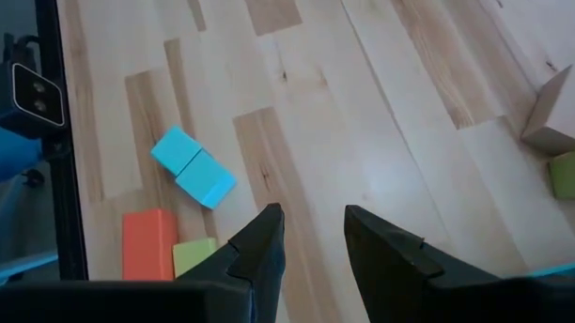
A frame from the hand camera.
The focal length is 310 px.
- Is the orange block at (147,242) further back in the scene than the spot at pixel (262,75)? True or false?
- False.
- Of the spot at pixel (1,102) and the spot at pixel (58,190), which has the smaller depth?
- The spot at pixel (1,102).
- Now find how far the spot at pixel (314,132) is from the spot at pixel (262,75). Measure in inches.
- About 2.9in.
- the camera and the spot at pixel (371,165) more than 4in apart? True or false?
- True.
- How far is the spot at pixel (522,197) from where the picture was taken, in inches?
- About 9.2in.
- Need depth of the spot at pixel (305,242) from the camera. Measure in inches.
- About 9.2in.
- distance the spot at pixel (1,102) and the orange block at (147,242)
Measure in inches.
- About 6.0in.
